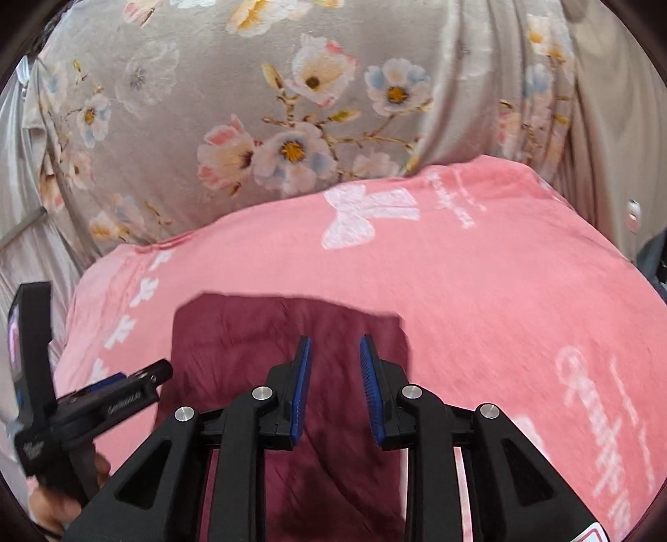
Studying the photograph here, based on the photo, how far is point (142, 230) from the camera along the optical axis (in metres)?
0.684

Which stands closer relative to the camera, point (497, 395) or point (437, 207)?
point (497, 395)

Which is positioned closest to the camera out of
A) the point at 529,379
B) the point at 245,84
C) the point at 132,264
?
the point at 529,379

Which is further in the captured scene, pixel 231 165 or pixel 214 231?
pixel 214 231

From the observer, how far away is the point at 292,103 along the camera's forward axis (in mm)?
499

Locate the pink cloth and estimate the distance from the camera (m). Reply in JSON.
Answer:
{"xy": [500, 292], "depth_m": 0.301}

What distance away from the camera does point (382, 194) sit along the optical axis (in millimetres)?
615

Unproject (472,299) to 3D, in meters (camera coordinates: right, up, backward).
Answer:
(0.181, -0.025, -0.308)

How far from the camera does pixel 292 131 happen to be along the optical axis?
0.555 meters

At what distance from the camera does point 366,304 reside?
35.4 cm

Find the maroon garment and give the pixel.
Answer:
[251,342]

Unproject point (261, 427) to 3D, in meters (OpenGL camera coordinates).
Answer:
(-0.022, -0.044, -0.066)

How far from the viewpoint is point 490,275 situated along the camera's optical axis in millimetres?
330

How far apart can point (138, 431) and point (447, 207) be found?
0.707 metres

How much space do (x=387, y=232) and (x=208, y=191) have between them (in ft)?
1.635

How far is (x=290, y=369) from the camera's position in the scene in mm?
93

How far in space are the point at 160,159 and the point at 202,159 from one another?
0.425 ft

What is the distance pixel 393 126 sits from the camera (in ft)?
1.854

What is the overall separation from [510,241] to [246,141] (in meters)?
0.616
